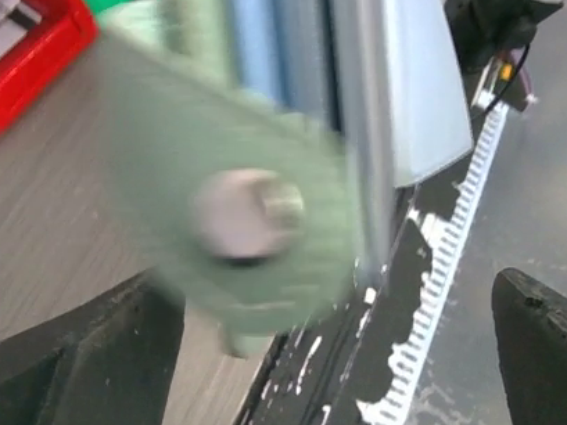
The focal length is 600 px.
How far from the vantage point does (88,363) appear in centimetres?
9.7

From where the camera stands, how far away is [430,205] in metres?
0.59

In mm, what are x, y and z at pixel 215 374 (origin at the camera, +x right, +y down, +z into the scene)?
(-52, 129, 485)

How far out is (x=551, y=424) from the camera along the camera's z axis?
0.10m

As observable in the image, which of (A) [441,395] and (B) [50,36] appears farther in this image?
(A) [441,395]

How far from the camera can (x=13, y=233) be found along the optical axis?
0.47m

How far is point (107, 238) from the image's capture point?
48.8 centimetres

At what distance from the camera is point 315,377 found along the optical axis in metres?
0.51

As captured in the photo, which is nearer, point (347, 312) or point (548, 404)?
point (548, 404)

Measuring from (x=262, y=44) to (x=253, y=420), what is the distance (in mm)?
437

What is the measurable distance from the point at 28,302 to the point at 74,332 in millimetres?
393

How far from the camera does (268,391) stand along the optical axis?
1.618ft

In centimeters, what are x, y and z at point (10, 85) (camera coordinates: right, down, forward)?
(-19.8, -9.4, 45.7)

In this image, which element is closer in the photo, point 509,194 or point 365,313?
point 365,313

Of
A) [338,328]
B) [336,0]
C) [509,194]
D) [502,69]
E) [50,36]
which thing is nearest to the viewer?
[336,0]

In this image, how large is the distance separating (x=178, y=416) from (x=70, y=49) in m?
0.30

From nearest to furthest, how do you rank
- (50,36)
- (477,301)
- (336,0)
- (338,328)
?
1. (336,0)
2. (50,36)
3. (338,328)
4. (477,301)

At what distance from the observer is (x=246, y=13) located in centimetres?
8.8

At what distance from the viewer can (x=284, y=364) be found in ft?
1.65

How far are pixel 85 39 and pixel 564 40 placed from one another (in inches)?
22.24

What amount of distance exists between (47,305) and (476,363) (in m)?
0.38

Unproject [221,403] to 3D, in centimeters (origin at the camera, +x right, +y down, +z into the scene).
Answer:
(-4.8, 15.0, 48.0)

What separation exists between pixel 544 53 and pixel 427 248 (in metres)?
0.32
